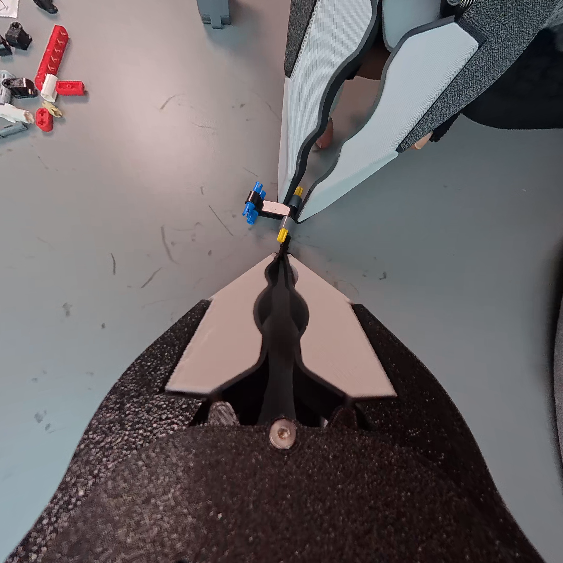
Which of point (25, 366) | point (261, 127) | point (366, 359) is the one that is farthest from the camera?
point (261, 127)

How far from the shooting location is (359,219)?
0.544ft

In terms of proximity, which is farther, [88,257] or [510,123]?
[510,123]

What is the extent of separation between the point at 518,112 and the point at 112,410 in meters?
0.303

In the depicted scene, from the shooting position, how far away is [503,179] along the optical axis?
182 mm

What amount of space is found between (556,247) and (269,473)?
0.810ft

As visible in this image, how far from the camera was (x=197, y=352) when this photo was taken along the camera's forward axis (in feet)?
0.244

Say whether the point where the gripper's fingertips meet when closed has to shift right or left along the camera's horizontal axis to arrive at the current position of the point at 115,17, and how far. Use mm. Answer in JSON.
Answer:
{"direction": "left", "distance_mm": 130}

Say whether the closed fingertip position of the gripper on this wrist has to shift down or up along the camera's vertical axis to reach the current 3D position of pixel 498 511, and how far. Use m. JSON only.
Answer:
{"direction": "down", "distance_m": 0.058}

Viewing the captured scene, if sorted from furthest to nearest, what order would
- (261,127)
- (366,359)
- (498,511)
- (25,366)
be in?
(261,127) > (25,366) > (366,359) > (498,511)

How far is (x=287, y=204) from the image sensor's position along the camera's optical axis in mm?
150

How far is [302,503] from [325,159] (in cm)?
18.6

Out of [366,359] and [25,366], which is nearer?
[366,359]

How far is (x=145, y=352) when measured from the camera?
0.243ft

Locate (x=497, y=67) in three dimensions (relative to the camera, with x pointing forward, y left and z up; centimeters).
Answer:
(8.9, -8.1, 8.0)

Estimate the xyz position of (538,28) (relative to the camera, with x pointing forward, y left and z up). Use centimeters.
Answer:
(8.1, -8.8, 8.7)

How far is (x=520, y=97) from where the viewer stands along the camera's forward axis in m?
0.177

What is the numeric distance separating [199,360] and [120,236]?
4.78 inches

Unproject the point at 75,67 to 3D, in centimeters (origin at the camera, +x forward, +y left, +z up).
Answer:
(17.3, 15.1, 15.7)

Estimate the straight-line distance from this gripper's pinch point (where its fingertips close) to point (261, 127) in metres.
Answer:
0.104

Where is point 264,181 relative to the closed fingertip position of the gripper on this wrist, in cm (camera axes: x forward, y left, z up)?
(1.4, 1.2, 5.6)

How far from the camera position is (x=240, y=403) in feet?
0.234

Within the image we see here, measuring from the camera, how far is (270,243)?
0.157 meters

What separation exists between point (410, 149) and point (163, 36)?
0.212 metres

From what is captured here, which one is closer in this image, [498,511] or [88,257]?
[498,511]

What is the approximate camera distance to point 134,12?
0.615 ft

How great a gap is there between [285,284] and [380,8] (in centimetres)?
14.0
